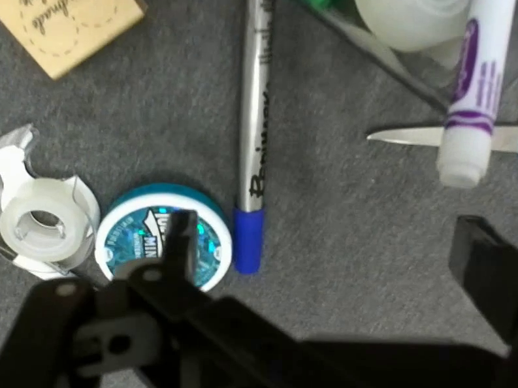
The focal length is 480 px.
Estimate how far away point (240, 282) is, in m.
0.315
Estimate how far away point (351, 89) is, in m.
0.251
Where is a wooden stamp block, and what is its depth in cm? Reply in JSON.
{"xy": [51, 4], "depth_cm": 20.0}
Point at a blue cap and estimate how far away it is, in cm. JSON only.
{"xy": [248, 242], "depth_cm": 28.6}
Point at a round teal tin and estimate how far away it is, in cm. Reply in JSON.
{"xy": [124, 237], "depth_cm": 27.1}
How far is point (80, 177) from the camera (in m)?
0.270
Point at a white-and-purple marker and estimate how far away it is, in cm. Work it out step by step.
Position in the image: (485, 59)
Edges: (461, 60), (504, 67)
Apparent size = sqrt((504 - 461)^2 + (67 - 60)^2) = 44 px
True size: about 1.3 cm
Depth = focal length * true size / apparent size = 480 * 1.3 / 44 = 14.2 cm
